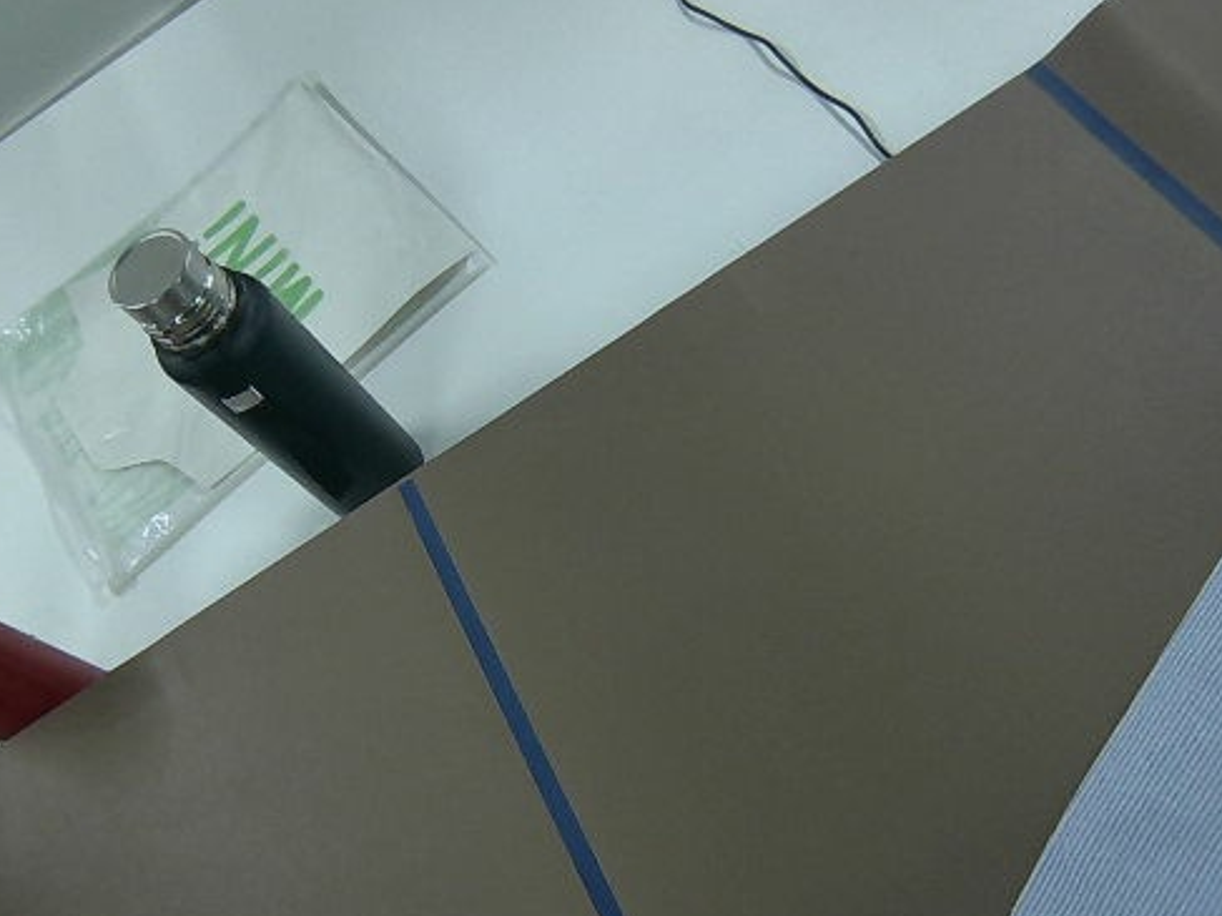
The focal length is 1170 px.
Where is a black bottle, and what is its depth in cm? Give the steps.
Pixel: (227, 340)
Edge pixels: (216, 414), (303, 327)
Apparent span = √((303 − 216)² + (414 − 327)²) = 123 px
Real span ≈ 6.7 cm
Distance = focal length × real span / apparent span = 1170 × 6.7 / 123 = 63.7 cm
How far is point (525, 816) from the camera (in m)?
0.539
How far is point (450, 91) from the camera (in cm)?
91.0
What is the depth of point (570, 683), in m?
0.558
